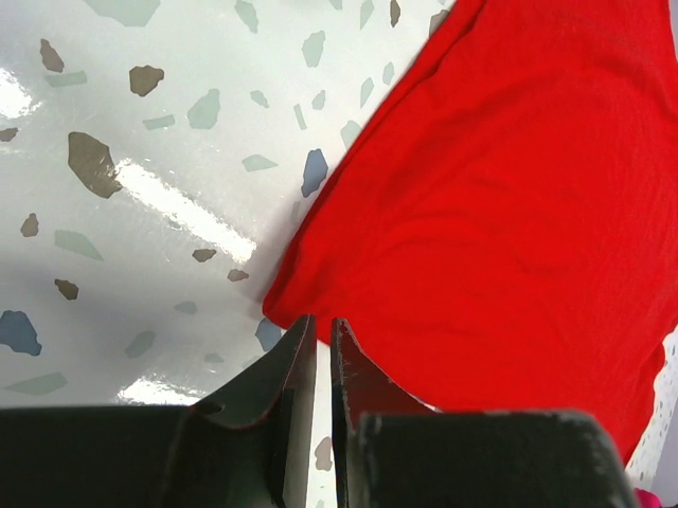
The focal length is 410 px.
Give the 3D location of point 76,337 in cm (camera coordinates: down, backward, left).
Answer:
(2.6, -13.3, 8.7)

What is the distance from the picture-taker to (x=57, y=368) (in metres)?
0.131

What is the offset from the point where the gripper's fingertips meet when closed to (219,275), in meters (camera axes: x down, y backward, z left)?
(-0.017, -0.013, 0.041)

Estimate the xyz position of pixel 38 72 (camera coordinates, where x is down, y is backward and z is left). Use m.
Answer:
(-0.054, -0.118, 0.089)

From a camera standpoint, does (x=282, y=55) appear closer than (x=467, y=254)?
Yes

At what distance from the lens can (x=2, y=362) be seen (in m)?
0.122

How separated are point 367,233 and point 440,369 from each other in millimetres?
111

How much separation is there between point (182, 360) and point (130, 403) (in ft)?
0.073

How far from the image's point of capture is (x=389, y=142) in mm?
204

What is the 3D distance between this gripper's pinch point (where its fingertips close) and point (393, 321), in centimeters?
8.8

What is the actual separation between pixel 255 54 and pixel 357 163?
64 millimetres

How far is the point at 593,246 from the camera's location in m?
0.386

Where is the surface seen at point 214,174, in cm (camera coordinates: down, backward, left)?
(-3.1, -15.4, 4.9)

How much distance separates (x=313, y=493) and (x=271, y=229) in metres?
0.136

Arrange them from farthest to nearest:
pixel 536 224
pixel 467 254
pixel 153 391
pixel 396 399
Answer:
pixel 536 224
pixel 467 254
pixel 153 391
pixel 396 399

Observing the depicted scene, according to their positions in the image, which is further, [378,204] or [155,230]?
[378,204]

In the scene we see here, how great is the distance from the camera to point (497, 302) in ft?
0.966

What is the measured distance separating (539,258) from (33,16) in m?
0.327

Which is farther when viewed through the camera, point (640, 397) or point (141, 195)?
point (640, 397)

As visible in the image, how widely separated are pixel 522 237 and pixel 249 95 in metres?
0.228

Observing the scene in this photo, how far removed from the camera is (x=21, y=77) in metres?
0.116

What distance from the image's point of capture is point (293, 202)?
17.8cm

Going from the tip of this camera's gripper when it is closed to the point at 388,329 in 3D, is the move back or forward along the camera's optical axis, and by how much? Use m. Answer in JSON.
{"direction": "forward", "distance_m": 0.078}

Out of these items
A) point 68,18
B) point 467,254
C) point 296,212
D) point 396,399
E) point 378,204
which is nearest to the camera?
point 396,399

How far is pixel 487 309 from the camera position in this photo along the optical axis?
287 millimetres

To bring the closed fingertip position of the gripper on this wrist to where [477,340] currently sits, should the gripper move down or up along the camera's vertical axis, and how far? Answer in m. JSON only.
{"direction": "down", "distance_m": 0.032}

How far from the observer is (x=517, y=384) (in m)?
0.323
